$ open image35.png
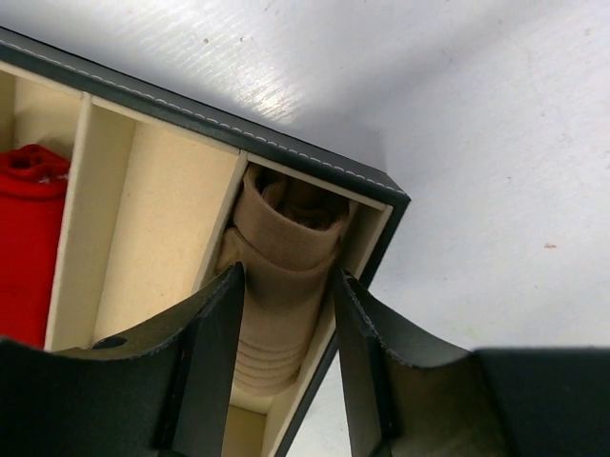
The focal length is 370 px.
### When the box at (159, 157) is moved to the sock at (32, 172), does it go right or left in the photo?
left

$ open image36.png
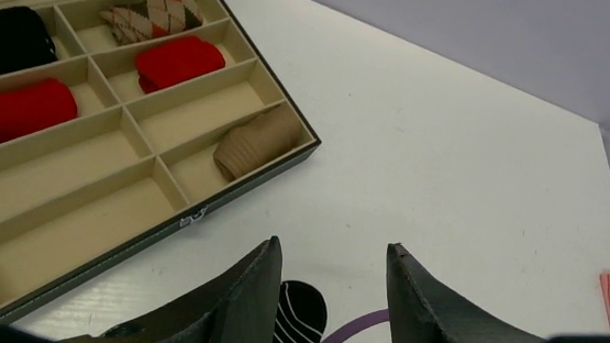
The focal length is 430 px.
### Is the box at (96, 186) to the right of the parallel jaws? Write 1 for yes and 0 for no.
0

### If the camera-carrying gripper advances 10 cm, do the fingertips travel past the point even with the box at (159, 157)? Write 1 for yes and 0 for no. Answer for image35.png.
1

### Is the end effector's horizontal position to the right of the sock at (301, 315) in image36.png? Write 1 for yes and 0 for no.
1

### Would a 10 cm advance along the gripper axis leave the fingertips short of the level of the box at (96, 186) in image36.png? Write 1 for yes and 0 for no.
1

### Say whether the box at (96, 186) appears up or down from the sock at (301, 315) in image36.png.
up

